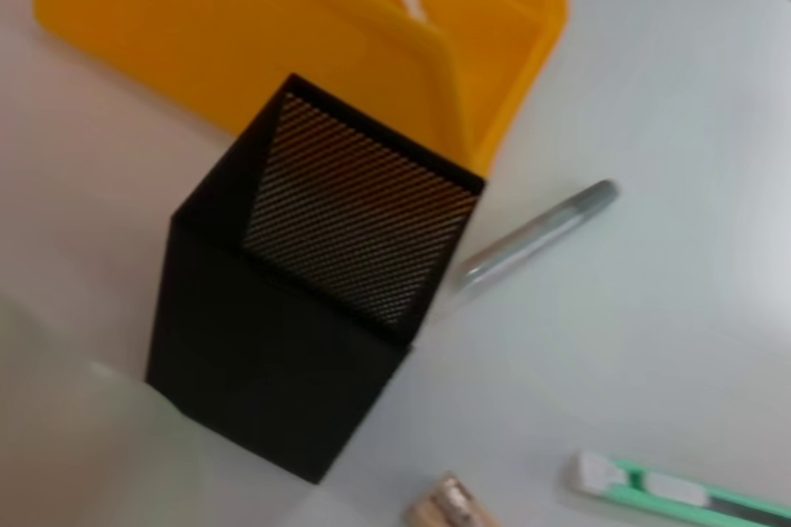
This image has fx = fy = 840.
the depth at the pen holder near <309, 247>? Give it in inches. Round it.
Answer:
12 in
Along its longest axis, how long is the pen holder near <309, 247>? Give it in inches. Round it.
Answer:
5 in
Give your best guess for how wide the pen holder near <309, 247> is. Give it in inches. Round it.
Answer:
3 in
